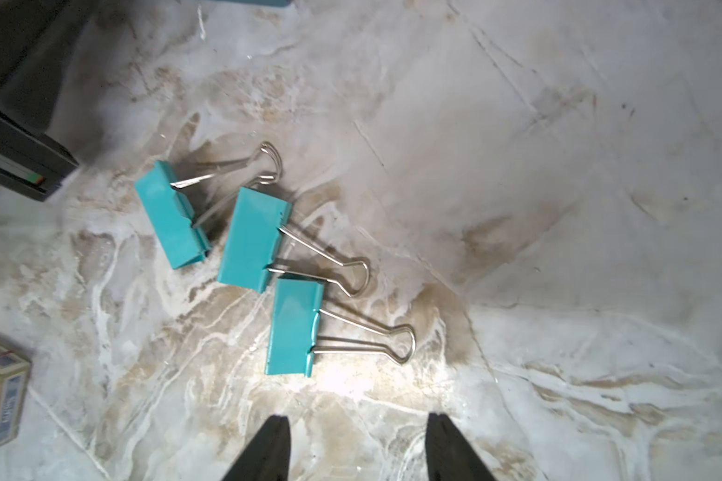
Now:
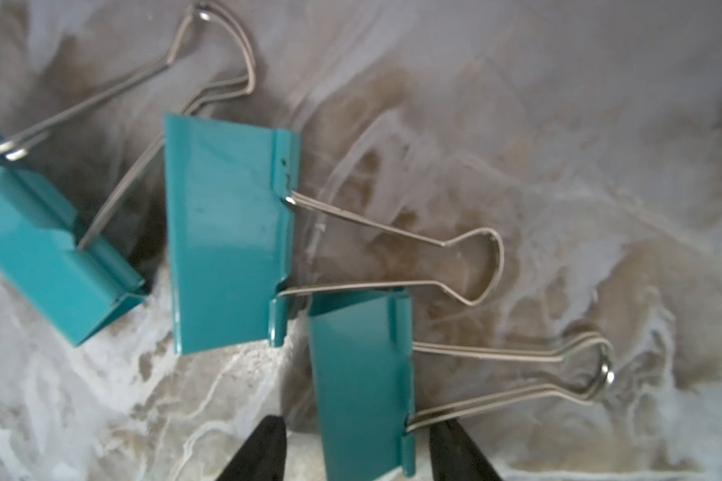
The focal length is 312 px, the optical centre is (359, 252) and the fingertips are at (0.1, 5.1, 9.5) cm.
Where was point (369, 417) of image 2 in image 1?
[293, 336]
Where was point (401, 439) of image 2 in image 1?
[307, 355]
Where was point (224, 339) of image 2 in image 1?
[238, 284]
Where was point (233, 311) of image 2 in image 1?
[245, 271]
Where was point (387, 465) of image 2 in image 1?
[298, 369]
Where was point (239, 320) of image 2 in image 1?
[246, 277]
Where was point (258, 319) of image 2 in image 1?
[255, 278]
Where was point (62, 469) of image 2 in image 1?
[128, 344]
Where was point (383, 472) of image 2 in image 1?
[295, 372]
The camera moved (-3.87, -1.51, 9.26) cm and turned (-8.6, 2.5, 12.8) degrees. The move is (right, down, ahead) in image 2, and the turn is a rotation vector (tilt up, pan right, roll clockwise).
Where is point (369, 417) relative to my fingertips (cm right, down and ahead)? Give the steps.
Same point in image 1: (293, 336)
Lens distortion: small
With the camera's turn undone = (293, 336) rotated by (8.6, -2.5, -12.8) degrees = (296, 302)
Parallax in y = 302 - 417 = -115 px
Pixels from centre = 302 - 252 = 50 px
Depth = (focal length · move down - pixels from centre · move ahead) / parallax = (312 · (-1.51) - 50 · 9.26) / (-115) = (-471.12 - 463) / (-115) = -934.12 / (-115) = 8.1 cm
Right of the camera ≈ 0.3 cm
Down from the camera ≈ 4.0 cm
Offset = (right, down, depth) - fingertips = (0.3, 4.0, 8.1) - (0.1, 5.1, 9.5) = (0.2, -1.1, -1.4) cm
Between the fingers? maybe
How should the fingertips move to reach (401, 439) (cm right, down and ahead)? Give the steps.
Same point in image 1: (307, 355)
Lens distortion: small
With the camera's turn undone = (307, 355) rotated by (8.6, -2.5, -12.8) degrees = (314, 316)
Parallax in y = 316 - 439 = -123 px
Pixels from centre = 316 - 252 = 64 px
Depth = (focal length · move down - pixels from centre · move ahead) / parallax = (312 · (-1.51) - 64 · 9.26) / (-123) = (-471.12 - 592.64) / (-123) = -1063.76 / (-123) = 8.6 cm
Right of the camera ≈ 1.2 cm
Down from the camera ≈ 4.8 cm
Offset = (right, down, depth) - fingertips = (1.2, 4.8, 8.6) - (0.1, 5.1, 9.5) = (1.1, -0.3, -0.9) cm
Between the fingers? yes
